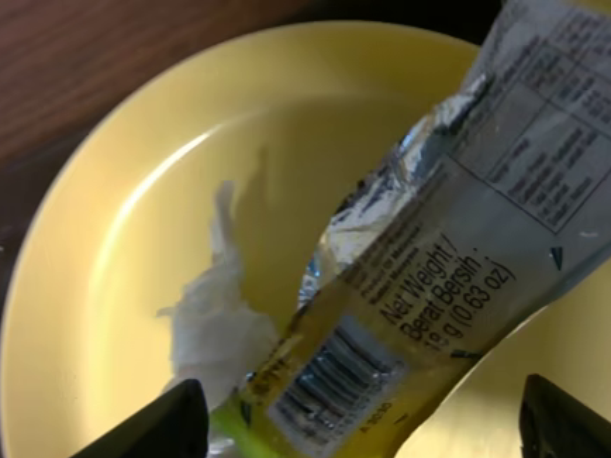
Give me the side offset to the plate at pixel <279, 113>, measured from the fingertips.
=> left 2.1 cm
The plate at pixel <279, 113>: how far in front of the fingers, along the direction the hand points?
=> 5.9 cm
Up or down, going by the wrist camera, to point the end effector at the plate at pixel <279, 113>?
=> up
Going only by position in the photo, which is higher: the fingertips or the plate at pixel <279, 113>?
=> the plate at pixel <279, 113>
